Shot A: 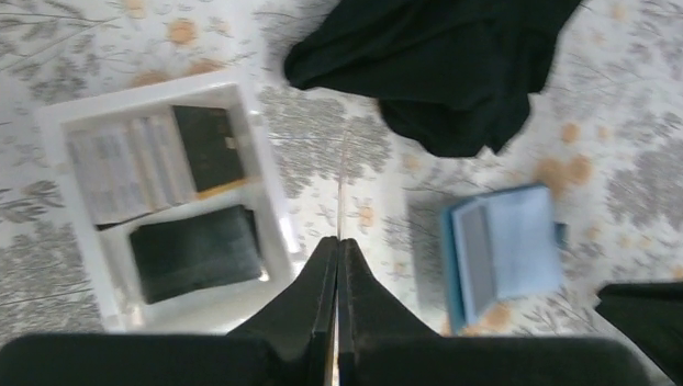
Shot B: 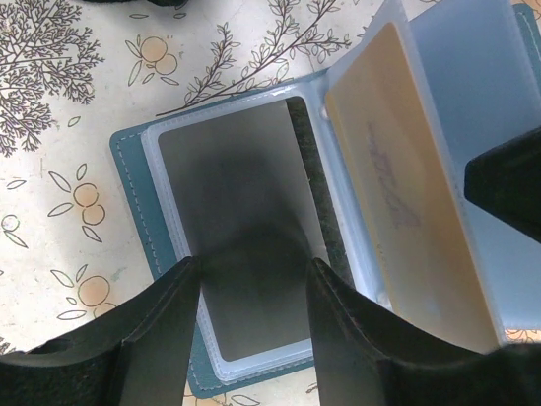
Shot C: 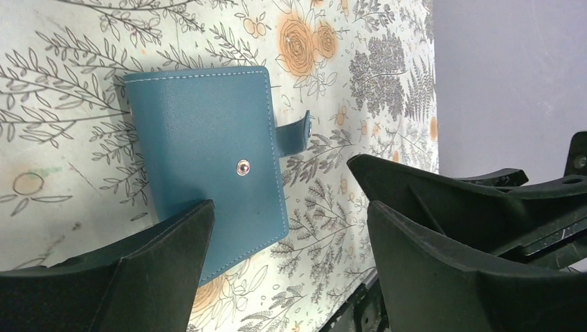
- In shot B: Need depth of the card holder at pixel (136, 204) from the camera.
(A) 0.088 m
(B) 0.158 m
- B
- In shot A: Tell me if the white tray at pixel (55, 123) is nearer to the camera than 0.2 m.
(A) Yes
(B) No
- B
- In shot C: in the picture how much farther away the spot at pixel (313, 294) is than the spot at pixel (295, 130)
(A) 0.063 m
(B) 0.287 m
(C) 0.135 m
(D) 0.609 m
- A
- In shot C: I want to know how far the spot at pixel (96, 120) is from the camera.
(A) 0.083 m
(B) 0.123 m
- B
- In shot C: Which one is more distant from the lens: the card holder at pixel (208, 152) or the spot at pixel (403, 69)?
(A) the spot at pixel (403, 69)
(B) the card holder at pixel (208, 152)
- A
